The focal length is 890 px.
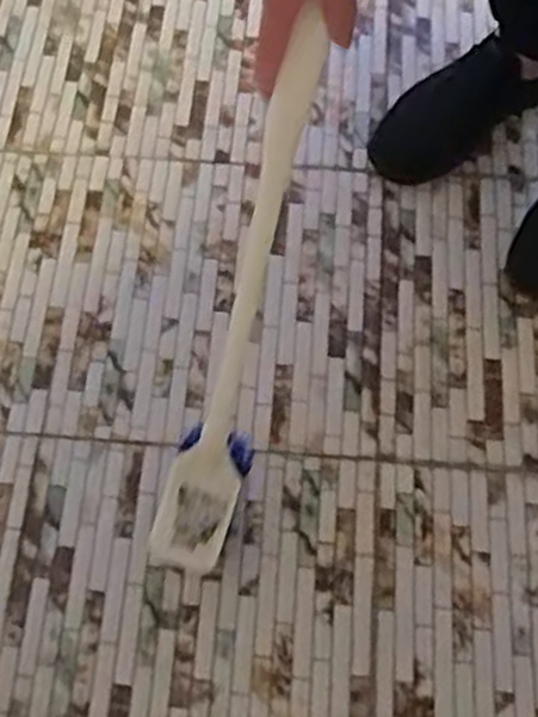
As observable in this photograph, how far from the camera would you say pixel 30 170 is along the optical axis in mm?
926

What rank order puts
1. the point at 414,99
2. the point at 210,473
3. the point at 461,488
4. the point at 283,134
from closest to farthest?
the point at 283,134 < the point at 210,473 < the point at 461,488 < the point at 414,99

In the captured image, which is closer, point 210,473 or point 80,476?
point 210,473

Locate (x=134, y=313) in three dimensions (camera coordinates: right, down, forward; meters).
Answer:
(-0.131, -0.045, 0.862)

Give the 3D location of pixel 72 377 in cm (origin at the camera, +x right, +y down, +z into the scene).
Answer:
(-18.5, 1.7, 84.0)

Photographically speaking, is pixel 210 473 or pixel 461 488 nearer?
pixel 210 473

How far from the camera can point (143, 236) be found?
89.3cm

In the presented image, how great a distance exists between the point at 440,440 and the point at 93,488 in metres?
0.314

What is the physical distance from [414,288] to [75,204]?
355 millimetres

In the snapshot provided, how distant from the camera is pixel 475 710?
0.740 metres

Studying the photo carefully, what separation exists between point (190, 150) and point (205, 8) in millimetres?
198

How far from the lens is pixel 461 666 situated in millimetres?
752

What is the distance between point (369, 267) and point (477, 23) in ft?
1.119

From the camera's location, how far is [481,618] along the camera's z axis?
76.2 centimetres

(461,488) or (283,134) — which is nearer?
(283,134)

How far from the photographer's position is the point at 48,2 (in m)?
1.010

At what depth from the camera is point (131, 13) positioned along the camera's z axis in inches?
39.37

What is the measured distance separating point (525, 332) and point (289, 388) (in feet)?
0.759

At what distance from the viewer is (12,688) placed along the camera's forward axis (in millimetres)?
745

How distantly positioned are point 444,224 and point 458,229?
1.5cm

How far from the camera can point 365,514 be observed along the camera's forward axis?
79.4cm

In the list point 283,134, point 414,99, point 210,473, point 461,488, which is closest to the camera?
point 283,134

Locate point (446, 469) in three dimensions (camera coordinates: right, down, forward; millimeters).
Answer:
(158, 97, 809)
